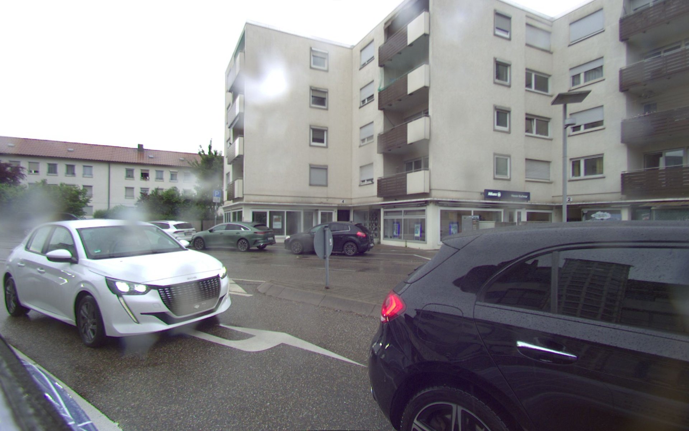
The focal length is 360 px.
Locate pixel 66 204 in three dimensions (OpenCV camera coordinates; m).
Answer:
(-25.46, -0.91, 33.44)

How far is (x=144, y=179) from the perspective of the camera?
2040 inches

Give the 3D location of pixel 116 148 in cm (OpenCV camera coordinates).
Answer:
(-3364, -957, 5399)

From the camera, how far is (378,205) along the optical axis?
24130 millimetres

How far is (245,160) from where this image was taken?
77.4ft

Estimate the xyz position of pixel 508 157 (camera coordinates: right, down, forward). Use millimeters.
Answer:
(10104, -3287, 21368)

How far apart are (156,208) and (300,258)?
2672 cm

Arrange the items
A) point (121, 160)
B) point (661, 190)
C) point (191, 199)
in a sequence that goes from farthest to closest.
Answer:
point (121, 160)
point (191, 199)
point (661, 190)

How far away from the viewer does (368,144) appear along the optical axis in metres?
24.9

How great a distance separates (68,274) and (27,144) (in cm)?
5903

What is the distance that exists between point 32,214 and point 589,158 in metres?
40.8

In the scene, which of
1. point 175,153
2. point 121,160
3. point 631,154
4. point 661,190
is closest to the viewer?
point 661,190

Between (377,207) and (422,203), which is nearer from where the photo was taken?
(422,203)

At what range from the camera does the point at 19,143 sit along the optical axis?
157 feet

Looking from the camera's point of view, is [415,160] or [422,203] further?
[415,160]

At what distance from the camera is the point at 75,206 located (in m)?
32.6

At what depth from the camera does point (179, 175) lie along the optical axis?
54.1 m

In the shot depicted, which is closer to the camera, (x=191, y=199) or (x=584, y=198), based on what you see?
(x=584, y=198)

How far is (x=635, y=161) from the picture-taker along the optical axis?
64.7 ft

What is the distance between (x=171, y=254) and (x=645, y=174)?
22673 millimetres

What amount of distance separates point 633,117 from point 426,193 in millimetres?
11648

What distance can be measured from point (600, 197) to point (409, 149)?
11.2m

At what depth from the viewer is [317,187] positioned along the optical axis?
84.6 feet
